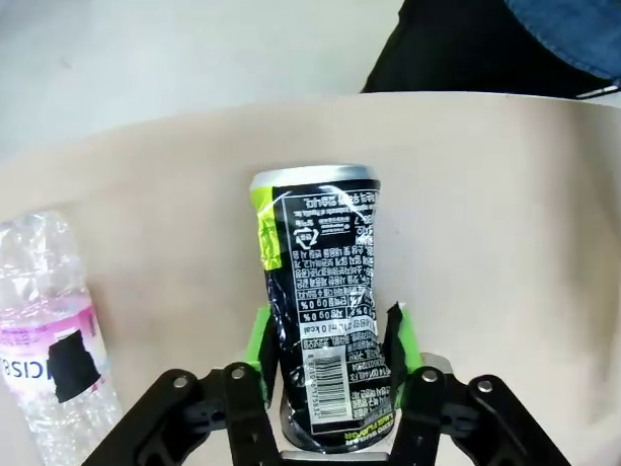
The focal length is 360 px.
The distance from the camera to the spot at pixel 123,432 is 78 mm.
The distance from the camera to the black can at 320,298 is 126 mm.
The distance from the camera to the spot at pixel 379,375 is 125 mm.
The distance from the camera to the spot at pixel 285,337 is 127 mm.
